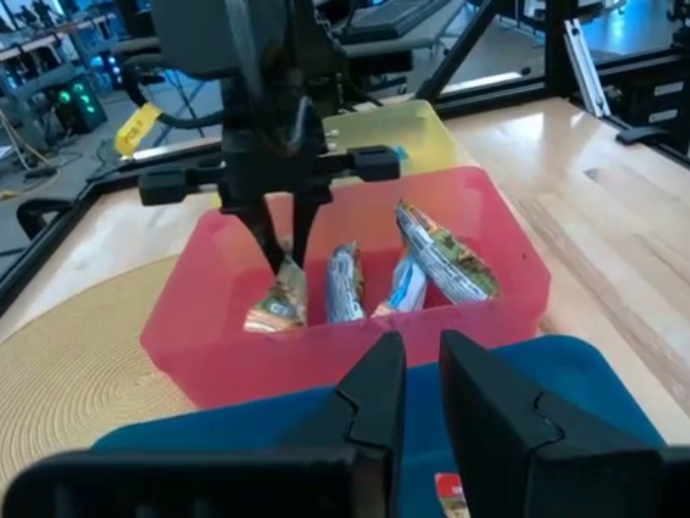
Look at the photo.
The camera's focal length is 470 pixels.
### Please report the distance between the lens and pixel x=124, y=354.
40.6 centimetres

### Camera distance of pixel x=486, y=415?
7.1 centimetres

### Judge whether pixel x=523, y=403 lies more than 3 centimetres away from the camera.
Yes

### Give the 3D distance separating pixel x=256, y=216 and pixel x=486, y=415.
28.0 centimetres

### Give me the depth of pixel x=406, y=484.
24.8 centimetres

